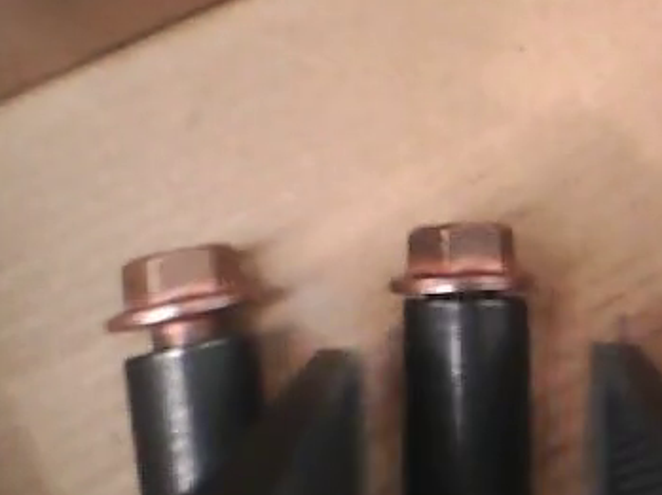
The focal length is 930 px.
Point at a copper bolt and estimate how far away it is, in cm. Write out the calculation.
Pixel: (177, 293)
Edge pixels: (169, 250), (184, 343)
Size in the image = sqrt((184 - 169)^2 + (343 - 250)^2) = 94 px
Real size ≈ 1.2 cm
Distance = focal length * real size / size in the image = 930 * 1.2 / 94 = 11.9 cm
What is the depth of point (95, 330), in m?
0.123
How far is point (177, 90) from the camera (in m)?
0.131
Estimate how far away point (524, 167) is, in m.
0.133
